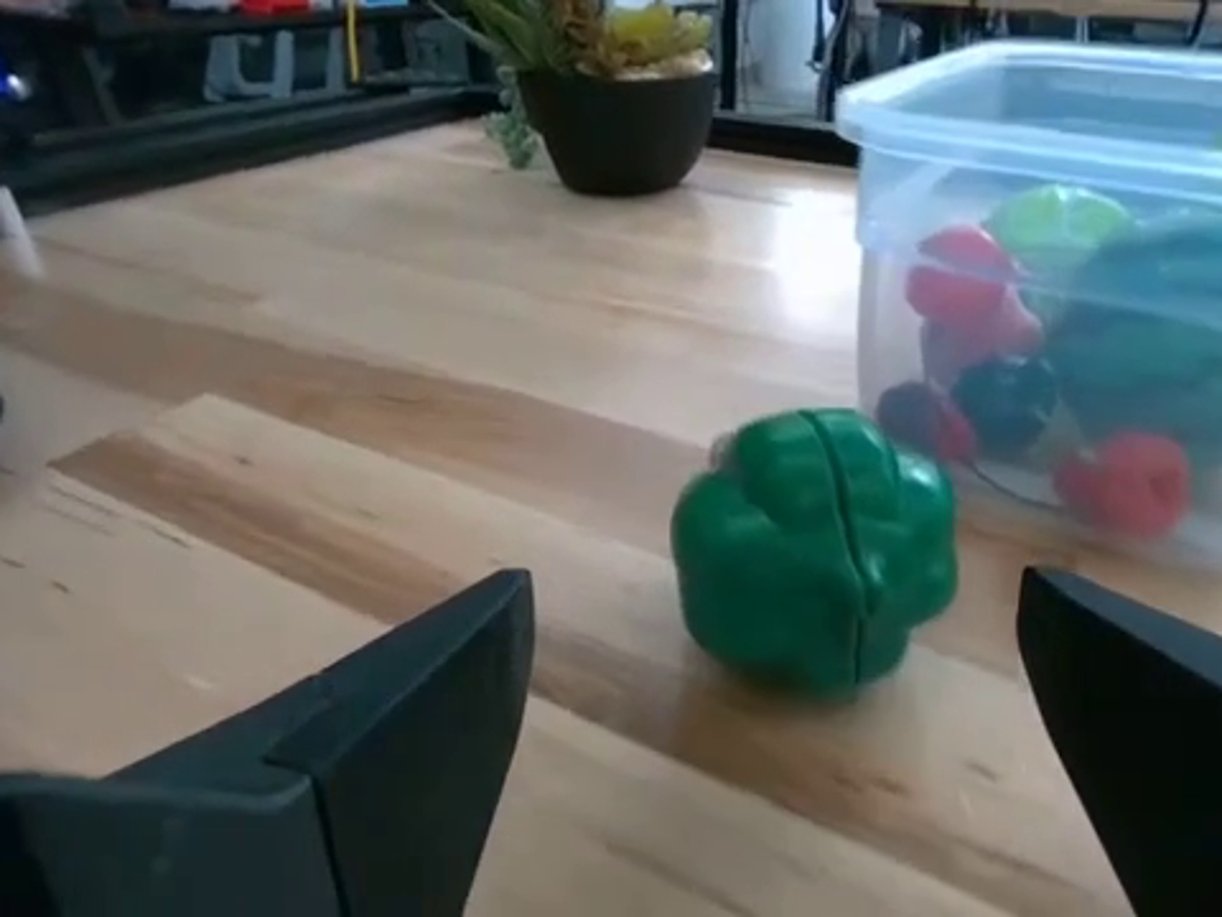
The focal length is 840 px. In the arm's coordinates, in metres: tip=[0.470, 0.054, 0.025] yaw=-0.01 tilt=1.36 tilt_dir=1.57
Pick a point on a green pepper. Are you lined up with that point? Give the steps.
Green pepper: pixel (813, 551)
Spot straight below the gripper: (778, 793)
Gap right in the image ≈ 0.006 m
Gap up in the image ≈ 0.016 m
Image right, in the arm's axes = (cos(yaw), sin(yaw)) = (cos(-0.01), sin(-0.01)) = (1.000, -0.010)
Image up, in the arm's axes = (-sin(yaw), cos(yaw)) = (0.010, 1.000)
Move = gap right · image right + gap up · image up = 0.006 · (1.000, -0.010) + 0.016 · (0.010, 1.000) = (0.006, 0.016) m
Goal = tip + move = (0.470, 0.054) + (0.006, 0.016) = (0.476, 0.070) m
Length of the move = √(0.006² + 0.016²) = 0.017 m
Lined up (within 0.02 m)? 0.017 < 0.02, so yes
